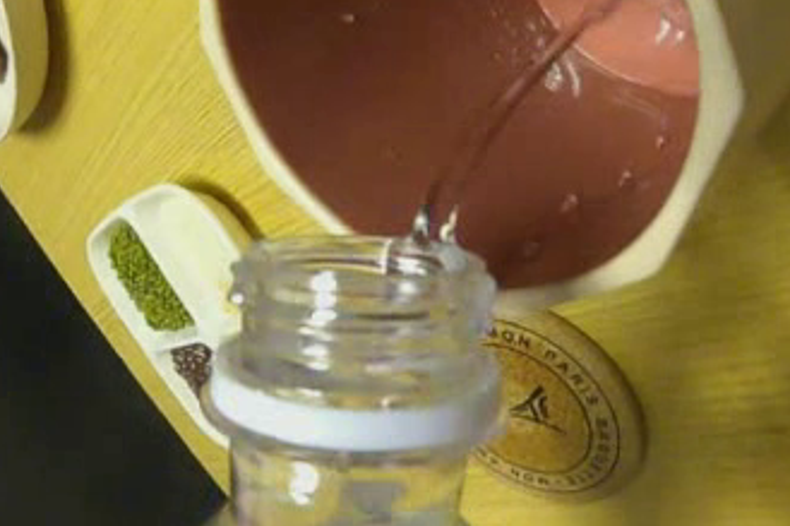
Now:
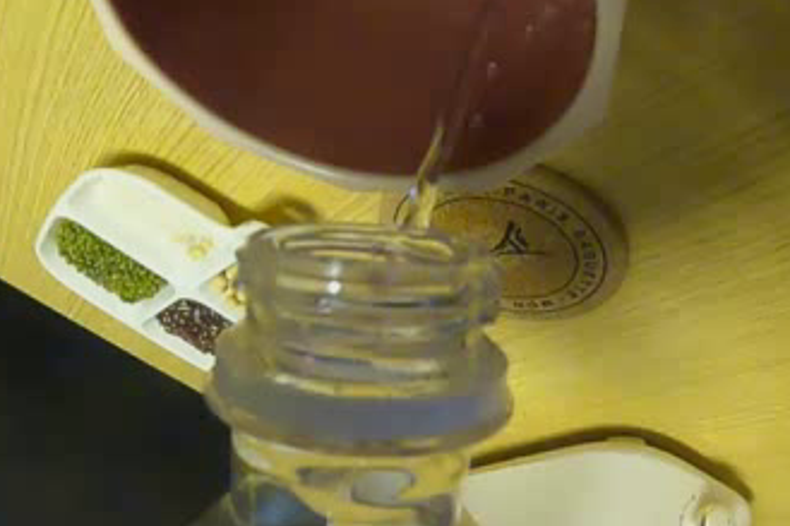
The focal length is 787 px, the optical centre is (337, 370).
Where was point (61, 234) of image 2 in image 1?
[116, 235]
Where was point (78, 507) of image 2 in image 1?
[12, 497]
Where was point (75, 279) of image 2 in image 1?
[112, 285]
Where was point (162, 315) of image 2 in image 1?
[175, 352]
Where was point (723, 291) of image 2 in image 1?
[714, 522]
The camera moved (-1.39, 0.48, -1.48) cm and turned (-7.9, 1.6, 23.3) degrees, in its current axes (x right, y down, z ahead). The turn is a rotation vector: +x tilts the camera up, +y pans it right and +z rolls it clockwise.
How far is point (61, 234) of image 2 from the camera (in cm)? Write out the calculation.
Same point in image 1: (116, 235)
Lens distortion: too large to triangulate
Estimated depth ≈ 38.9 cm
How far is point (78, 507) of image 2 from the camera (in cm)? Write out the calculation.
Same point in image 1: (12, 497)
Lens distortion: too large to triangulate
Estimated depth ≈ 62.6 cm
